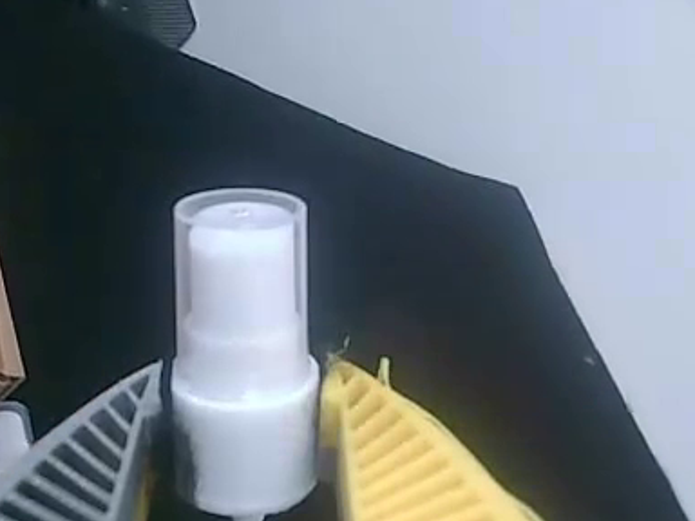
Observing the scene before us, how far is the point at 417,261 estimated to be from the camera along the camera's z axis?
0.596m

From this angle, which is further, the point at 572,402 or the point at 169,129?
the point at 572,402

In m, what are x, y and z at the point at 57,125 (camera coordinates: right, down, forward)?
(-0.147, -0.068, 0.408)

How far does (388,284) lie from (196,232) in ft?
1.425

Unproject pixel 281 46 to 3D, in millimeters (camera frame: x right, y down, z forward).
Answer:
(-86, -278, 1062)

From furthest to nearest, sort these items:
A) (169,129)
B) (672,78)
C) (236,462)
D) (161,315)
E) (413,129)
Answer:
(413,129), (672,78), (169,129), (161,315), (236,462)

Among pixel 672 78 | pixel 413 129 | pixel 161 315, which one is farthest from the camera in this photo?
pixel 413 129

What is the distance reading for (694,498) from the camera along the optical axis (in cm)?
68.8

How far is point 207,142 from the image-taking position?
49.6cm

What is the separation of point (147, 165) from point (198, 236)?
0.340m

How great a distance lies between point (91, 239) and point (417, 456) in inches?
11.81

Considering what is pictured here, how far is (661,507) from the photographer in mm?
634

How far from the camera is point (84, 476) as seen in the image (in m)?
0.100

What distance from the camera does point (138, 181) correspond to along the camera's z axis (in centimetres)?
42.7

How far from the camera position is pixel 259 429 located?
4.66 inches

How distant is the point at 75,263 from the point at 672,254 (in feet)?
1.732

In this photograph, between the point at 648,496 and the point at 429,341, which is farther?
the point at 648,496

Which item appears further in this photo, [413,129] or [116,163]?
[413,129]

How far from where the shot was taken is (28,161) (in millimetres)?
379

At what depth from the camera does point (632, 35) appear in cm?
74.5

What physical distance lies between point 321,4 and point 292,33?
2.28 inches

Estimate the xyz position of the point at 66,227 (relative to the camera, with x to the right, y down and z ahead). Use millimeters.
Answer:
(-129, -15, 371)

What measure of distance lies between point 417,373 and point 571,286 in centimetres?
31.5
